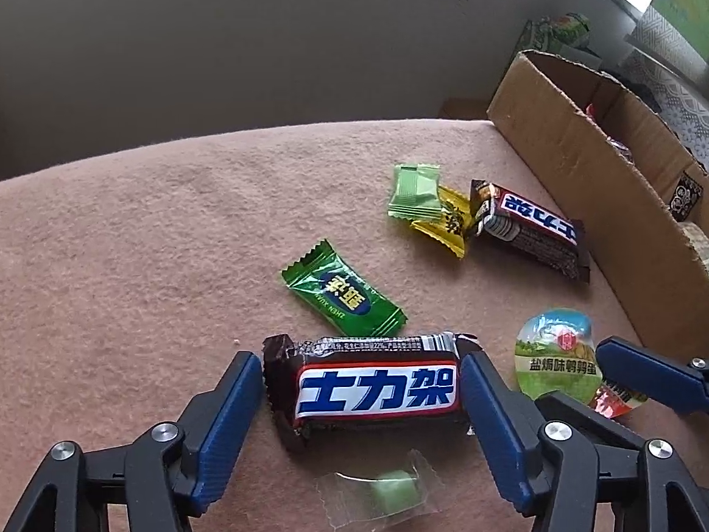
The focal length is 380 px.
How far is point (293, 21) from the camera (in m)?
0.515
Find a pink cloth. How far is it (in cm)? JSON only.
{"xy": [69, 301], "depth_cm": 11.6}
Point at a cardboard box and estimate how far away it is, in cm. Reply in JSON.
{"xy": [658, 276], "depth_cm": 15.2}
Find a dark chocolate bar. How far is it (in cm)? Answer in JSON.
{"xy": [508, 216], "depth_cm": 16.8}
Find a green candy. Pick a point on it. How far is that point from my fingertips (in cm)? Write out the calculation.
Where the fingertips would meet: at (361, 358), depth ≈ 13.1 cm
Green candy: at (319, 276), depth ≈ 14.6 cm
Ahead = object depth − fingertip depth = 14.6 − 13.1 = 1.5 cm
Right of the fingertips ≈ -1.6 cm
Down from the fingertips ≈ -2.8 cm
Distance = √(ahead² + right² + down²) = √(1.5² + (-1.6)² + (-2.8)²) = 3.6 cm
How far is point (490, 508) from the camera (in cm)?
10.8
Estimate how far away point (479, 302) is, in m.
0.162
